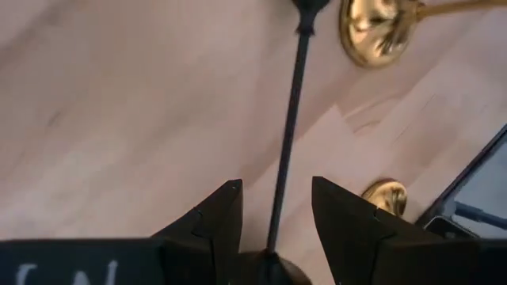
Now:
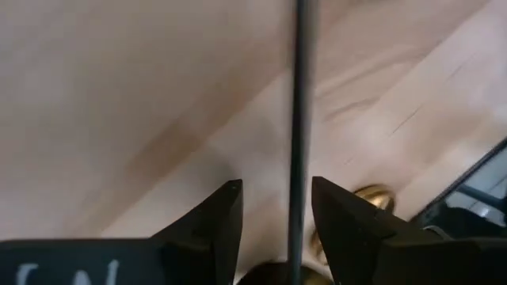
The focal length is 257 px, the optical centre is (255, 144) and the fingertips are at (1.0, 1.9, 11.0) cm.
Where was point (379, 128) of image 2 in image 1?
[385, 140]
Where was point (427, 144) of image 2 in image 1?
[419, 152]
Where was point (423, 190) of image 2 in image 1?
[426, 188]
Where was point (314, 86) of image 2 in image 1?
[344, 114]
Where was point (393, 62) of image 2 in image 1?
[387, 99]
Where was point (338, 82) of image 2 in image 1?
[357, 111]
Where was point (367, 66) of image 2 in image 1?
[372, 103]
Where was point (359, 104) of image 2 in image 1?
[370, 124]
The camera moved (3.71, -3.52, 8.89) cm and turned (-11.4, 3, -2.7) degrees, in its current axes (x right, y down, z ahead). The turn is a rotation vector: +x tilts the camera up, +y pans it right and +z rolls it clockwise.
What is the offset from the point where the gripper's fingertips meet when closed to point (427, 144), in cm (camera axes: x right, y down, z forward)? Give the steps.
In image 1: (419, 152)
Lens distortion: small
With the camera's turn undone = (419, 152) rotated by (11.4, -3, 2.7) degrees = (403, 108)
Disparity in y = 108 - 144 = -36 px
Pixels from centre = 108 - 144 = -36 px
Depth = (focal length * move down - pixels from centre * move ahead) / disparity = (257 * (-3.52) - (-36) * 8.89) / (-36) = (-904.64 - (-320.04)) / (-36) = -584.6 / (-36) = 16.2 cm
Right of the camera = (x - centre x) * depth / focal length = (427 - 255) * 16.2 / 257 = 10.8 cm
Down from the camera = (y - centre y) * depth / focal length = (144 - 144) * 16.2 / 257 = 0.0 cm
From the fingertips = (right, down, depth) - fingertips = (10.8, 0.0, 16.2) - (1.0, 1.9, 11.0) = (9.8, -1.9, 5.2) cm
Would closing now pinch that exact spot? no
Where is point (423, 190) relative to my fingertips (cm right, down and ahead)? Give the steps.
In image 1: (426, 188)
Lens distortion: small
With the camera's turn undone = (426, 188) rotated by (11.4, -3, 2.7) degrees = (404, 143)
Disparity in y = 143 - 190 = -47 px
Pixels from centre = 143 - 144 = -1 px
Depth = (focal length * move down - pixels from centre * move ahead) / disparity = (257 * (-3.52) - (-1) * 8.89) / (-47) = (-904.64 - (-8.89)) / (-47) = -895.75 / (-47) = 19.1 cm
Right of the camera = (x - centre x) * depth / focal length = (423 - 255) * 19.1 / 257 = 12.5 cm
Down from the camera = (y - centre y) * depth / focal length = (190 - 144) * 19.1 / 257 = 3.4 cm
From the fingertips = (right, down, depth) - fingertips = (12.5, 3.4, 19.1) - (1.0, 1.9, 11.0) = (11.5, 1.5, 8.1) cm
Would closing now pinch that exact spot? no
